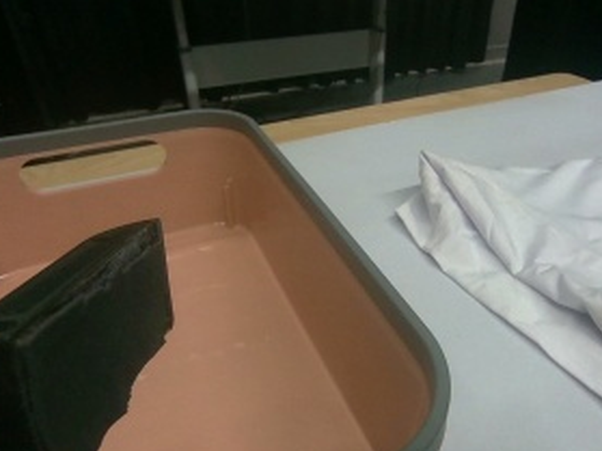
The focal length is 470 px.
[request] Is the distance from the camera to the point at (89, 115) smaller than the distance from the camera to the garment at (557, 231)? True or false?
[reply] false
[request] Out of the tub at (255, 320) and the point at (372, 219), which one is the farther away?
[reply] the point at (372, 219)
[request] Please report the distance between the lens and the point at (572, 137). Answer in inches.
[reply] 18 in
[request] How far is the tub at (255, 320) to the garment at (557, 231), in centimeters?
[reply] 22 cm
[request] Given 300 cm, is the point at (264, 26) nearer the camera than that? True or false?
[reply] true
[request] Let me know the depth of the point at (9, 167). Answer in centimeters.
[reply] 30 cm
